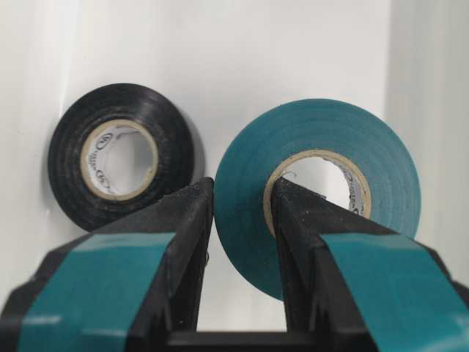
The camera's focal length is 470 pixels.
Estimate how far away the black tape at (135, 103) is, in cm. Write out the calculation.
Physical size ≈ 7.0 cm
Edge pixels: (50, 180), (183, 119)
Apparent size = √((183 − 50)² + (180 − 119)²) = 146 px
Distance from the camera = focal length × physical size ÷ apparent size = 470 × 7.0 ÷ 146 = 22.5 cm
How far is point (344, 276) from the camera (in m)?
0.075
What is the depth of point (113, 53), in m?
0.235
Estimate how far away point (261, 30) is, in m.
0.224
